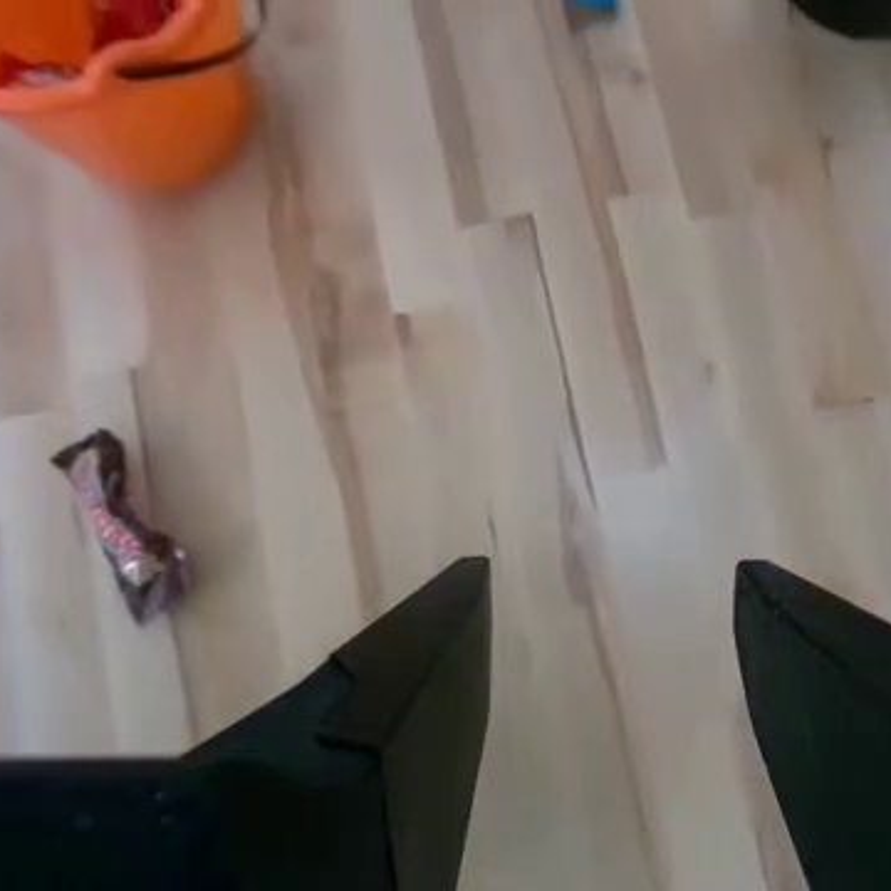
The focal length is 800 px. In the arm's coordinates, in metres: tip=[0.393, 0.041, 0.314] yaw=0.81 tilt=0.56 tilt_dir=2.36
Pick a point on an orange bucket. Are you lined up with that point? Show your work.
Orange bucket: pixel (149, 120)
Where the gripper would land: (559, 614)
Offset right in the picture ≈ -0.187 m
Offset up in the picture ≈ 0.218 m
Picture right, in the arm's axes = (cos(yaw), sin(yaw)) = (cos(0.81), sin(0.81)) = (0.689, 0.724)
Picture up, in the arm's axes = (-sin(yaw), cos(yaw)) = (-0.724, 0.689)
Move = offset right * picture right + offset up * picture up = -0.187 * (0.689, 0.724) + 0.218 * (-0.724, 0.689) = (-0.287, 0.015) m
Goal = tip + move = (0.393, 0.041) + (-0.287, 0.015) = (0.106, 0.056) m
Distance to move = sqrt((-0.287)^2 + 0.015^2) = 0.287 m
Lined up (within 0.02 m)? 0.287 >= 0.02, so no
